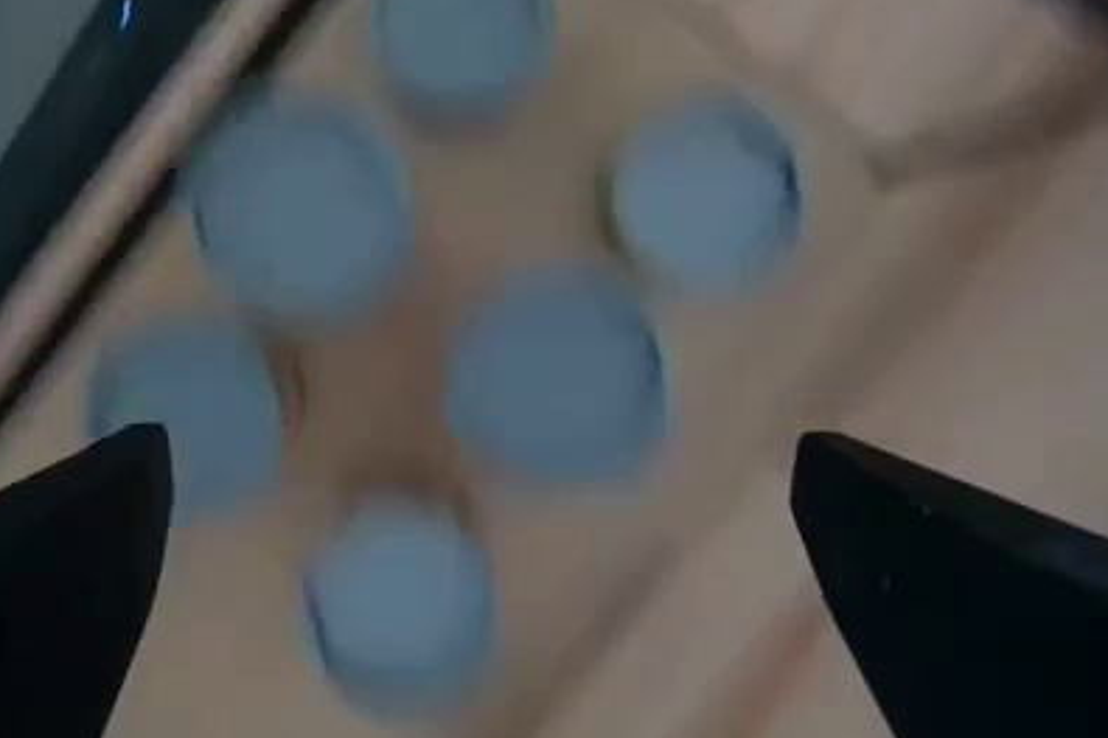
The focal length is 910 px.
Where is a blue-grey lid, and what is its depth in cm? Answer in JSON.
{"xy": [556, 388], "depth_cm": 25.4}
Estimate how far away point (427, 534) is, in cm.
28.2
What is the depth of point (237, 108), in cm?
34.3
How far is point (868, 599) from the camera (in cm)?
9.3
